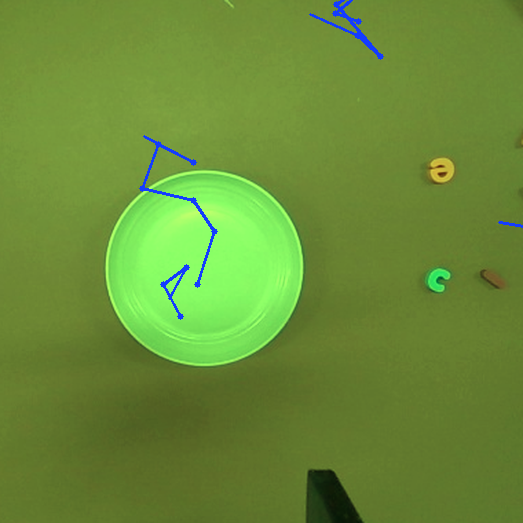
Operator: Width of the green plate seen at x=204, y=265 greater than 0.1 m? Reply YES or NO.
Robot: YES
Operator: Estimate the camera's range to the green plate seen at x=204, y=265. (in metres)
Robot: 0.554 m
